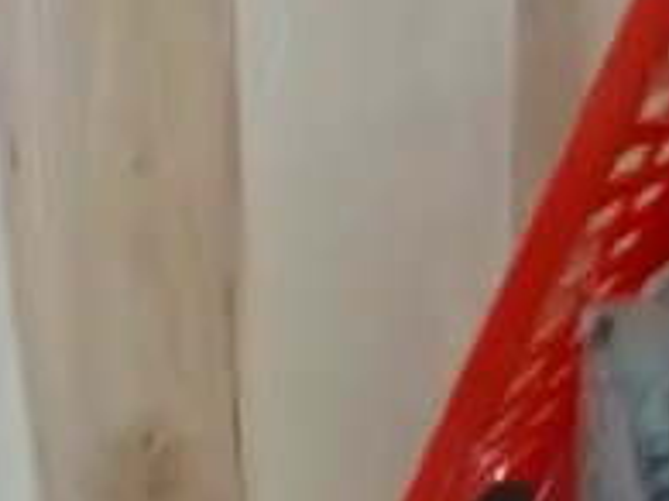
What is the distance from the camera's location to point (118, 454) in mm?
235

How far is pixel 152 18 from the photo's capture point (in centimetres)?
21.3

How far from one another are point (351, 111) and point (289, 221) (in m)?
0.024

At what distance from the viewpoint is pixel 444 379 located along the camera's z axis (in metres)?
0.212

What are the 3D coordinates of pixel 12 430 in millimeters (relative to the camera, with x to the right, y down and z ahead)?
(-65, 38, 240)

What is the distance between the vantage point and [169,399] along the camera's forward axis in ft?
0.750

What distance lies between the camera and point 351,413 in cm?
21.9

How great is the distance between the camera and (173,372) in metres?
0.227

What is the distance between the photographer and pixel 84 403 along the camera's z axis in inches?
9.21

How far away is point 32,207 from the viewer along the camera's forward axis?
22.8cm

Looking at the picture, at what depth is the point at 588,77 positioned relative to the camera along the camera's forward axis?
7.60 inches

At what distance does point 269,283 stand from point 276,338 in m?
0.011

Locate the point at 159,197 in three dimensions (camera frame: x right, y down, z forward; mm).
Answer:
(-32, -10, 220)

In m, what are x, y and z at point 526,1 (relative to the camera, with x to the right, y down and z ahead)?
(0.034, -0.043, 0.194)
